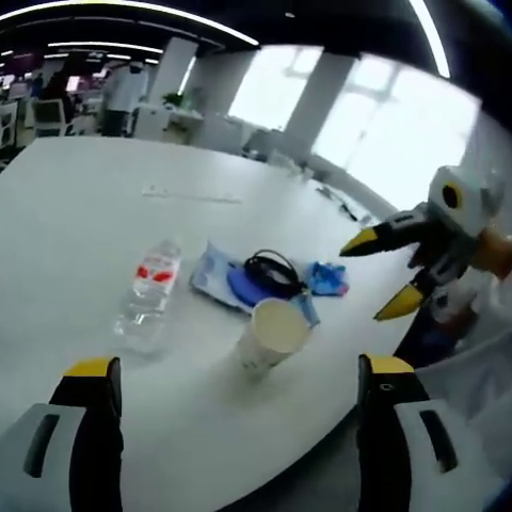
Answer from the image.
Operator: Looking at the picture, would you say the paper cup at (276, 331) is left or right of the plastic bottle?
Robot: Right.
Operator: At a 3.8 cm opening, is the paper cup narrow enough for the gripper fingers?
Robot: No.
